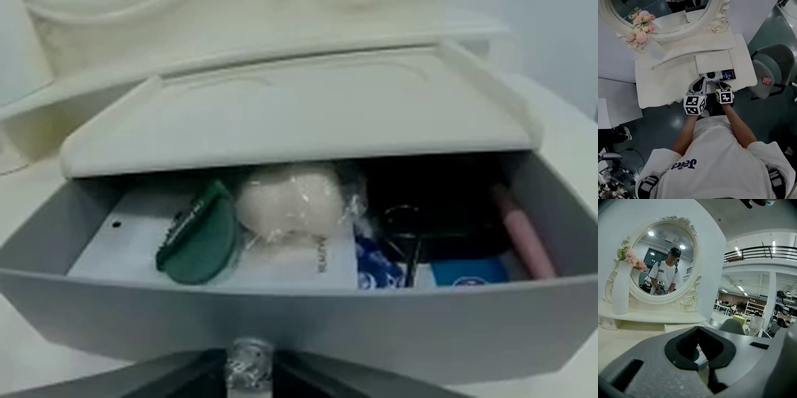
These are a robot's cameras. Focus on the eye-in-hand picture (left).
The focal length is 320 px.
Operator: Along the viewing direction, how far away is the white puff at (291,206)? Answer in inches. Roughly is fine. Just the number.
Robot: 6
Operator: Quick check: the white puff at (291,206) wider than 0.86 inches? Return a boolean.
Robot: true
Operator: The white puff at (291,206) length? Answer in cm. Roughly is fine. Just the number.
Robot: 5
